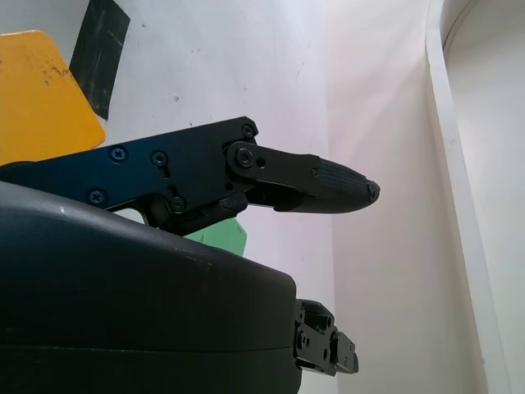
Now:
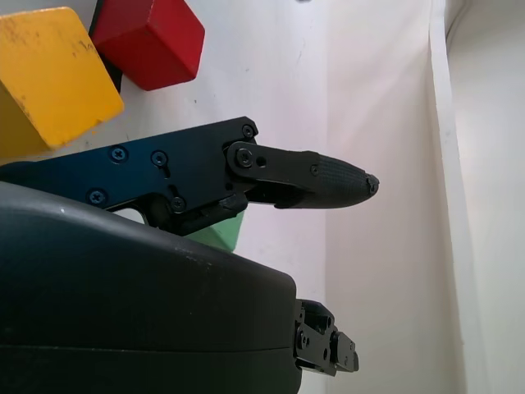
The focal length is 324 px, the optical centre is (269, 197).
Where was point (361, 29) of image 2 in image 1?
[357, 43]
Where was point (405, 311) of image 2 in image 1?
[419, 330]
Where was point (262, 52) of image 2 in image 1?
[258, 69]
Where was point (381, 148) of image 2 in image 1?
[384, 161]
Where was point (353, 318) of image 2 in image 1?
[365, 340]
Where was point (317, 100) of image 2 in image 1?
[316, 115]
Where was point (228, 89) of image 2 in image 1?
[224, 108]
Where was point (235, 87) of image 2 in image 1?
[231, 106]
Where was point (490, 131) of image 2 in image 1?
[494, 140]
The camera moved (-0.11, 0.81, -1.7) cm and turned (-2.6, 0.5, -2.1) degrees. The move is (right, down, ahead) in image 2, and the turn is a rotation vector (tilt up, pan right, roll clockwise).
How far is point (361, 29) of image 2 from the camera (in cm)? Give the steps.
In image 1: (357, 43)
Lens distortion: small
Without the rotation = (357, 43) rotated by (2.6, -0.5, 2.1) degrees = (362, 28)
Parallax in x = 362 - 361 = 1 px, too small to triangulate
Estimated depth ~ 82.7 cm
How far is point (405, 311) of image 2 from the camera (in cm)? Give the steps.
In image 1: (419, 330)
Lens distortion: small
Without the rotation = (419, 330) rotated by (2.6, -0.5, 2.1) degrees = (408, 318)
Parallax in y = 318 - 311 = 7 px, too small to triangulate
Estimated depth ~ 61.8 cm
